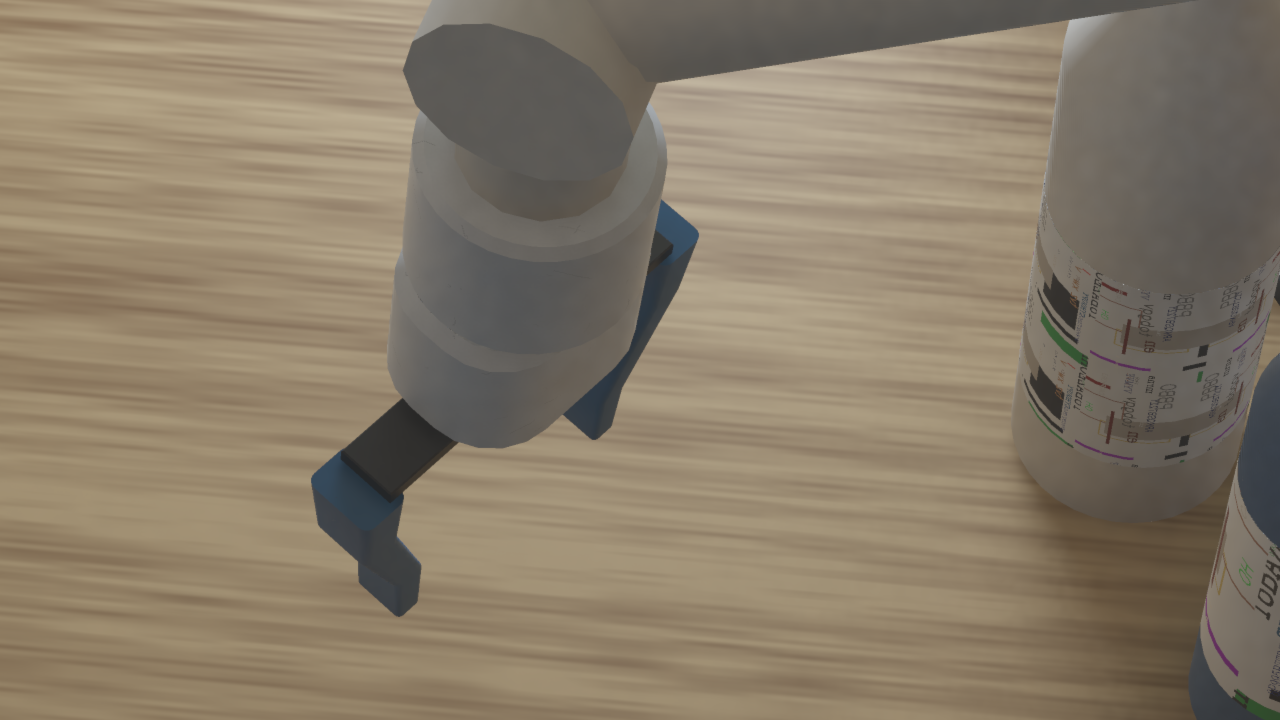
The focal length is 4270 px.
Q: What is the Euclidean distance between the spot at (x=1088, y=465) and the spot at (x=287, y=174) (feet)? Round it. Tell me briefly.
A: About 1ft, straight-line.
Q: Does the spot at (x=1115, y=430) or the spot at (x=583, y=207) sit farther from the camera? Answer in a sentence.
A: The spot at (x=1115, y=430) sits farther back.
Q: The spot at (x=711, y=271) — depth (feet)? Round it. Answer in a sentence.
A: It's about 5ft away.
